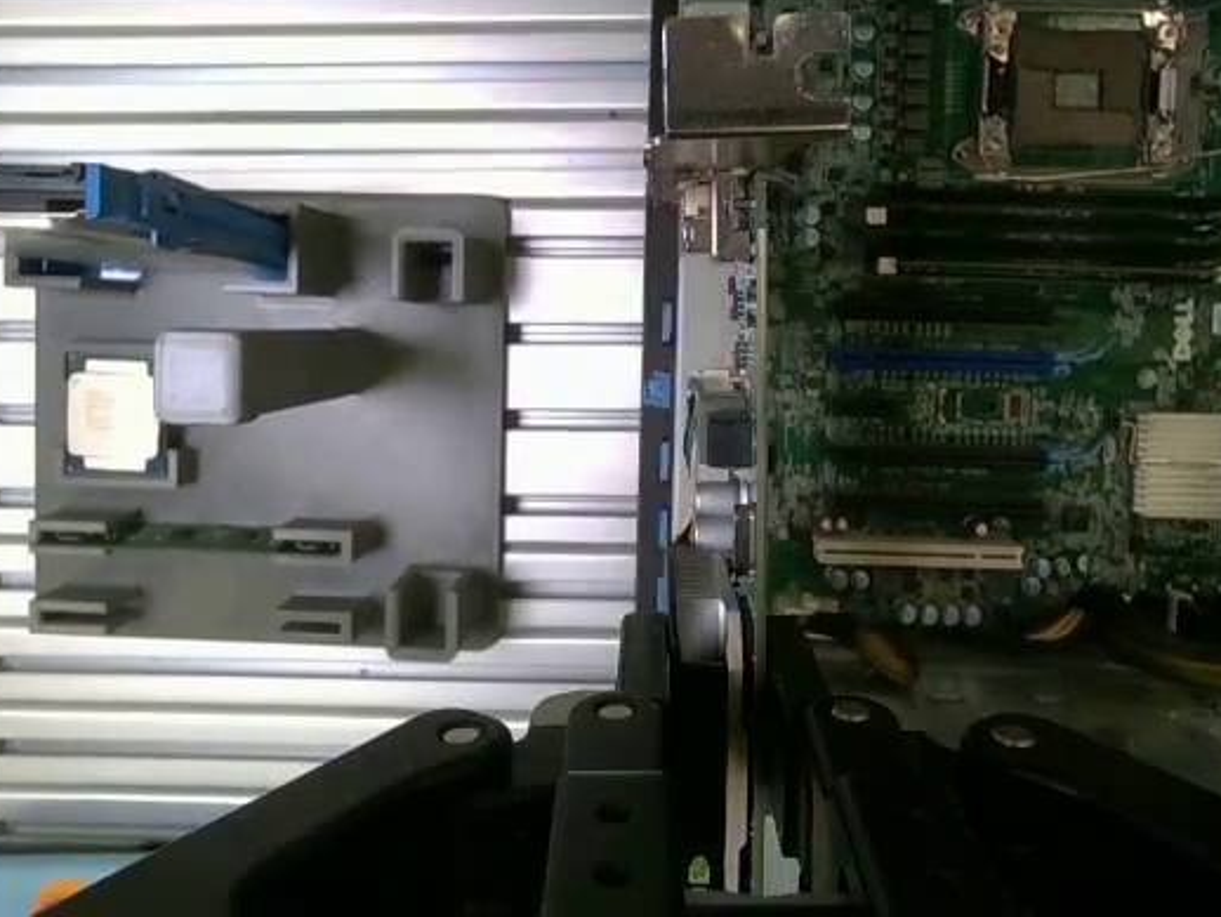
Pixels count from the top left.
open gripper how much for the CPU socket? Say it as you would aloud.
three inches
